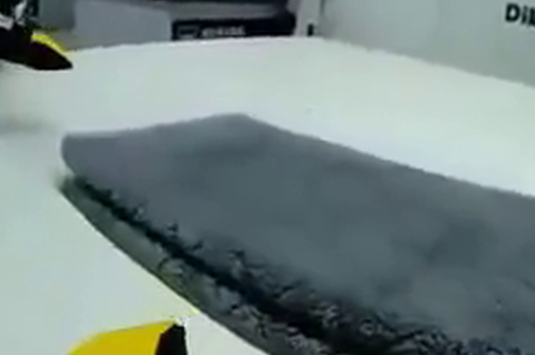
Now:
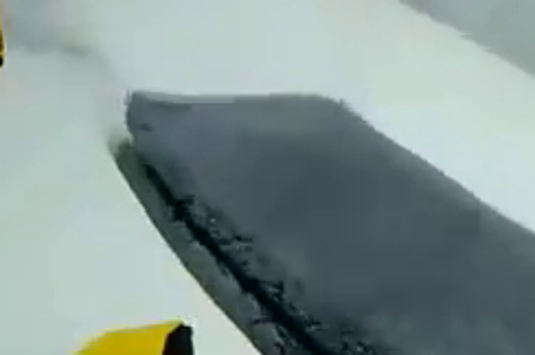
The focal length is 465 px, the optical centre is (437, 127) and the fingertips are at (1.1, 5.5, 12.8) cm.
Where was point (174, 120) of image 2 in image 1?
[104, 151]
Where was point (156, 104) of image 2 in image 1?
[86, 141]
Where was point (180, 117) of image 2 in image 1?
[110, 148]
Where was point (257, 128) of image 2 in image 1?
[181, 145]
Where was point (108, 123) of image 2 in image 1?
[51, 167]
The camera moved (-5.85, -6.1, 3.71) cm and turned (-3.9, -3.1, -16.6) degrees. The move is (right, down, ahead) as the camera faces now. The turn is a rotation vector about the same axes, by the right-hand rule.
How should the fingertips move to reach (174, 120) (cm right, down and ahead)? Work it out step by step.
In image 1: (104, 151)
Lens distortion: too large to triangulate
Estimated depth ≈ 21.1 cm
Right of the camera ≈ -13.5 cm
Down from the camera ≈ -0.3 cm
Offset = (right, down, depth) − fingertips = (-13.5, -0.3, 21.1) − (1.1, 5.5, 12.8) = (-14.6, -5.8, 8.3) cm
Between the fingers? no
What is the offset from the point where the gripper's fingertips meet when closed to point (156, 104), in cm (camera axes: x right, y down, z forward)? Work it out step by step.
In image 1: (86, 141)
Lens distortion: too large to triangulate
Estimated depth ≈ 21.2 cm
Right of the camera ≈ -14.7 cm
Down from the camera ≈ -1.2 cm
Offset = (right, down, depth) − fingertips = (-14.7, -1.2, 21.2) − (1.1, 5.5, 12.8) = (-15.8, -6.7, 8.4) cm
Between the fingers? no
